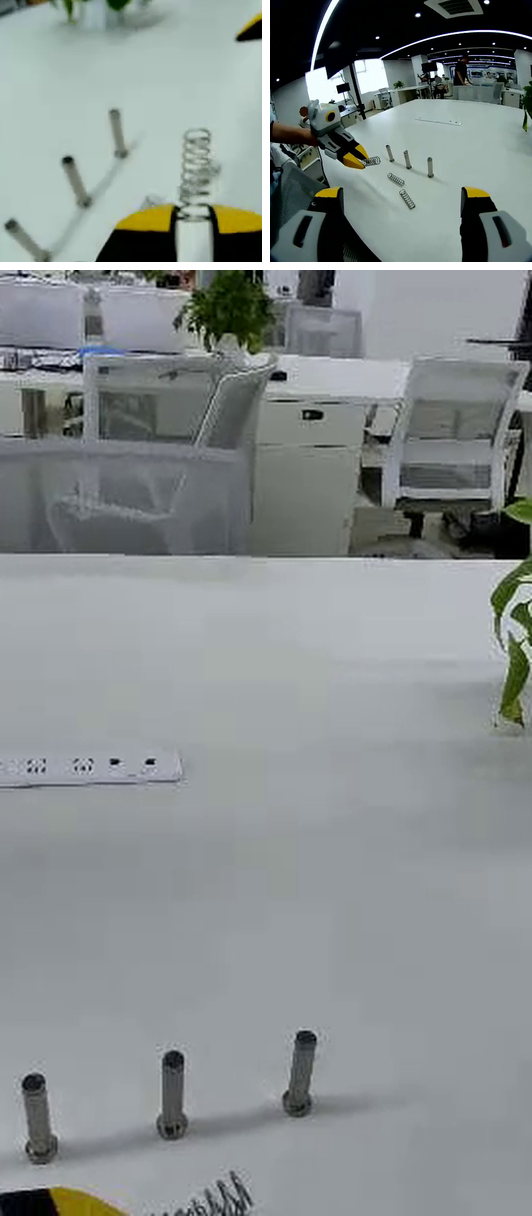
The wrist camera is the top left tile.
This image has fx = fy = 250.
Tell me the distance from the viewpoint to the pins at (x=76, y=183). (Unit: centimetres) 21 cm.
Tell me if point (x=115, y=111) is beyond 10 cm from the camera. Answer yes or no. Yes.
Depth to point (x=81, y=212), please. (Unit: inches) 9 in.
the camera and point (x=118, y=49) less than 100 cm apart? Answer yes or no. Yes.
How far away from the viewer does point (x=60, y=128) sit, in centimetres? 32 cm.
